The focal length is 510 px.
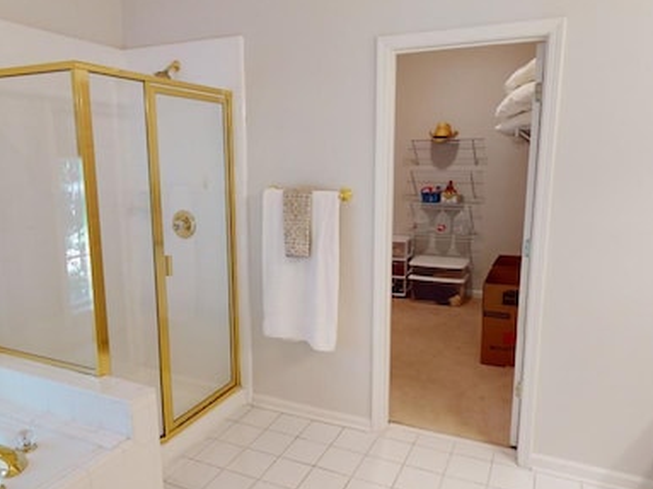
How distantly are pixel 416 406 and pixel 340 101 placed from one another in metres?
1.80

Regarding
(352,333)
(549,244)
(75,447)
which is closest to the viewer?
(75,447)

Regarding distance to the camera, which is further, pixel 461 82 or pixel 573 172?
pixel 461 82

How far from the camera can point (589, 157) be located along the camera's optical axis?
2.10 m

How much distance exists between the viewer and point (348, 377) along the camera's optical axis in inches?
109

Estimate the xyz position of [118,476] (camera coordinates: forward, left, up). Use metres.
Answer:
(1.82, 0.75, -0.83)

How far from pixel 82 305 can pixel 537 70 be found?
87.5 inches

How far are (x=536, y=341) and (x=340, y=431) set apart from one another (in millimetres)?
1137

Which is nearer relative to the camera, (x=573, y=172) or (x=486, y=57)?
(x=573, y=172)

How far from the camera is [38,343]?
90.8 inches

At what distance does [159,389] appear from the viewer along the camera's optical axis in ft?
8.19

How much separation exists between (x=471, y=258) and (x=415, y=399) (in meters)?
2.49

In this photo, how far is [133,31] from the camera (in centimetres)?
293

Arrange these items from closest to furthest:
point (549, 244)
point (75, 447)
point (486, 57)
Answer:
point (75, 447), point (549, 244), point (486, 57)

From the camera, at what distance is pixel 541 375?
2329mm

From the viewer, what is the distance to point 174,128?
2.52 m

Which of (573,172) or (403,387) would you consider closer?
(573,172)

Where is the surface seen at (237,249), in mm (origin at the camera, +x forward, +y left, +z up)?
(2886, 504, -29)

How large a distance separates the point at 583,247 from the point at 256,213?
1623 millimetres

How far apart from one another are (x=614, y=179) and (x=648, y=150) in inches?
6.2

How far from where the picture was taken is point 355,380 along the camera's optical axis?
108 inches

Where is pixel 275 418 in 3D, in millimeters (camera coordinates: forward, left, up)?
(2894, 291, -988)

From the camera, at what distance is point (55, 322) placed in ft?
7.69
